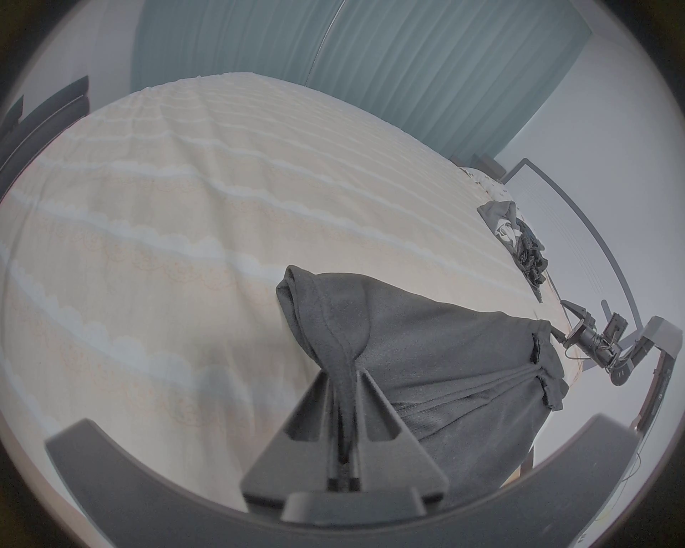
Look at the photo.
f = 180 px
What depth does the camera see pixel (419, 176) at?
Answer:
By my estimate, pixel (419, 176) is 16.2 inches from the camera.
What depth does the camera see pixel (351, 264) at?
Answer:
By my estimate, pixel (351, 264) is 6.3 inches from the camera.
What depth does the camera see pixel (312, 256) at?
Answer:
By my estimate, pixel (312, 256) is 5.7 inches from the camera.
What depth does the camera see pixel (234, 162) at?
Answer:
By my estimate, pixel (234, 162) is 6.5 inches from the camera.
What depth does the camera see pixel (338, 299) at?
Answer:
By my estimate, pixel (338, 299) is 5.0 inches from the camera.
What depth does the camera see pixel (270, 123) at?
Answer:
By my estimate, pixel (270, 123) is 10.1 inches from the camera.
